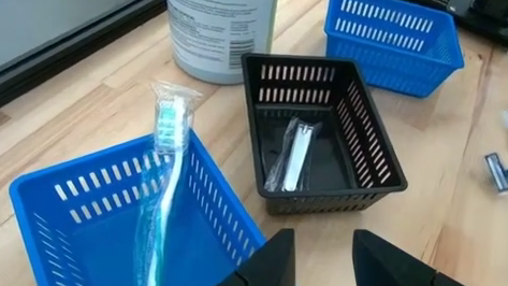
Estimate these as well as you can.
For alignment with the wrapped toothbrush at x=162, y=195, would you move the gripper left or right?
left
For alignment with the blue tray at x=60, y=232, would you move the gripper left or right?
left
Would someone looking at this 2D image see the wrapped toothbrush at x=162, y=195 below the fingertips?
no
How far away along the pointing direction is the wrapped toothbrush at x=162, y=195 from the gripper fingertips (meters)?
about 0.108 m
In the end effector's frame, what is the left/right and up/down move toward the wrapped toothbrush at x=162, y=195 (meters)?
0.094 m left, 0.024 m down
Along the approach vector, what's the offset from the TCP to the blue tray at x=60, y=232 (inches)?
about 4.4 in
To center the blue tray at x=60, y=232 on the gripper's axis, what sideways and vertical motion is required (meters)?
0.168 m left, 0.053 m down
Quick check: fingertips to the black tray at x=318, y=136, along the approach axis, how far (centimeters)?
about 24.2 cm
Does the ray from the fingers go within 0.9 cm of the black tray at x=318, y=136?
no
